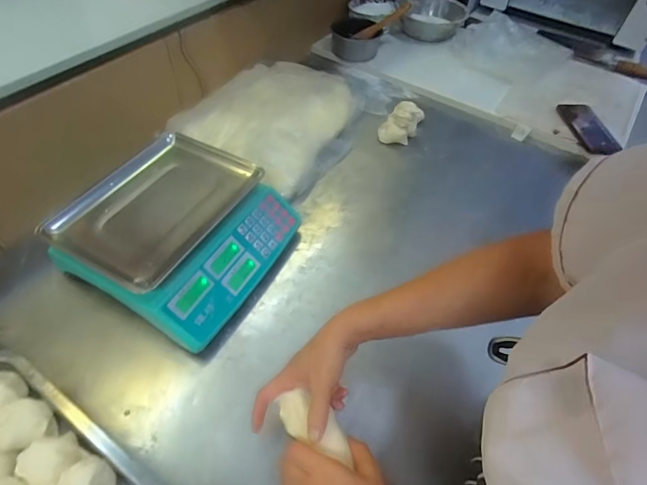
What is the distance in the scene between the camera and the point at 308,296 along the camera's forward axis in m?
0.628

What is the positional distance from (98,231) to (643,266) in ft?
1.928

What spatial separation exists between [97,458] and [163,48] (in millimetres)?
653

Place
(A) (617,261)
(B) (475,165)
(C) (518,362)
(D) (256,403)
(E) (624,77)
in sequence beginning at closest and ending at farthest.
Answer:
(A) (617,261)
(C) (518,362)
(D) (256,403)
(B) (475,165)
(E) (624,77)

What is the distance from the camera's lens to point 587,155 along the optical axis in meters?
0.772

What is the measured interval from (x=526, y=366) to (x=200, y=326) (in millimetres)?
413

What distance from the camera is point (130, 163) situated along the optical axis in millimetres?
652

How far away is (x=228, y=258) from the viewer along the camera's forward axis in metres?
0.592

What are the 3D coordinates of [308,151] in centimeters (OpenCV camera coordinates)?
(-3.0, -17.8, 77.8)

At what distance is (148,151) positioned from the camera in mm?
663

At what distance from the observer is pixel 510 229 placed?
71.3cm

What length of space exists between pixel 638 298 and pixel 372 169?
0.636 m

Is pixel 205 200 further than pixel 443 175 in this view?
No

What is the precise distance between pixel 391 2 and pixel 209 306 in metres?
0.862

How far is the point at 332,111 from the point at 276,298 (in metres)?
0.434

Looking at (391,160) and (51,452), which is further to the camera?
(391,160)

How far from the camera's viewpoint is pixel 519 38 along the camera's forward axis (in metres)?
0.916

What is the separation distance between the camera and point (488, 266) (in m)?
0.388

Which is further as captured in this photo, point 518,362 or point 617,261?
point 518,362

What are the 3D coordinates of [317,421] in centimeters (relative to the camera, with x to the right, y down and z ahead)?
(-0.6, 18.5, 41.4)

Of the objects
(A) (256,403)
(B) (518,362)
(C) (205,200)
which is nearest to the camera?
(B) (518,362)

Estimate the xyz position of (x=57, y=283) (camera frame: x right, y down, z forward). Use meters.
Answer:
(-0.417, 0.064, 0.627)

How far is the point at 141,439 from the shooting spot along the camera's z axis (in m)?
0.477
